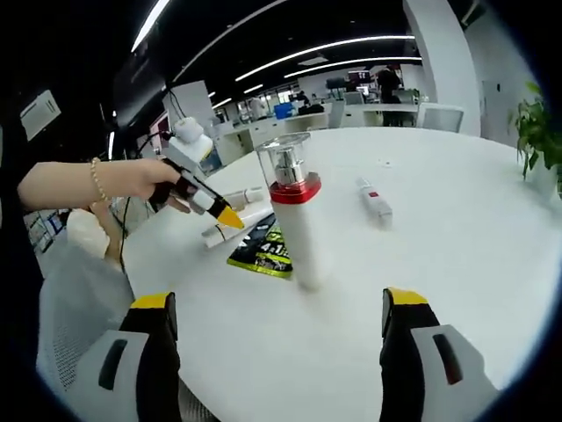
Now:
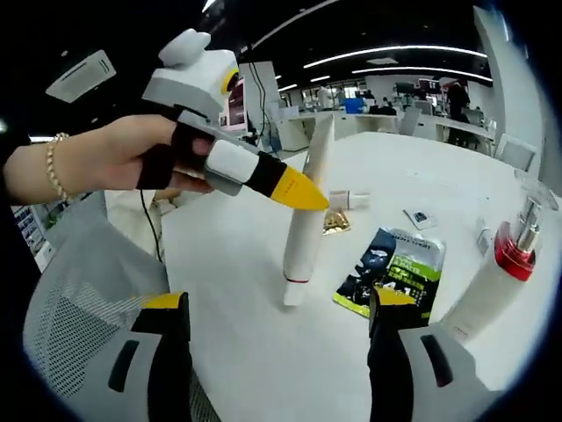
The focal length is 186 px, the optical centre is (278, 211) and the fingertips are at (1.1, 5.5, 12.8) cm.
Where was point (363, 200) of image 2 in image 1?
[257, 193]
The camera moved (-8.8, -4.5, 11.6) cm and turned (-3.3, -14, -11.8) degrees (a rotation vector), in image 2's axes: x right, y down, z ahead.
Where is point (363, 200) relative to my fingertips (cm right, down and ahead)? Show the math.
Same point in image 1: (257, 193)
Lens distortion: too large to triangulate
Depth by eye ≈ 31.8 cm
Right of the camera ≈ 15.6 cm
Down from the camera ≈ -2.0 cm
Offset = (right, down, depth) - fingertips = (15.6, -2.0, 31.8) - (1.1, 5.5, 12.8) = (14.5, -7.5, 19.0) cm
Would closing now pinch that exact spot? no
